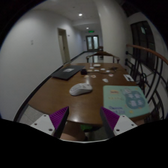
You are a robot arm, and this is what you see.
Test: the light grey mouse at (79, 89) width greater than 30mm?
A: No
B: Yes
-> B
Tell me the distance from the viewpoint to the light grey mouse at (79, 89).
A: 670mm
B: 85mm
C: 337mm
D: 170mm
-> C
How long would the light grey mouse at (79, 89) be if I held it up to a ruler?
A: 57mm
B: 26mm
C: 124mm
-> C
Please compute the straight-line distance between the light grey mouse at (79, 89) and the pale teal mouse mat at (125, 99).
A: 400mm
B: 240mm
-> B
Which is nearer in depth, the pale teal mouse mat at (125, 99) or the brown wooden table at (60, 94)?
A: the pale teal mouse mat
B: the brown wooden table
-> A
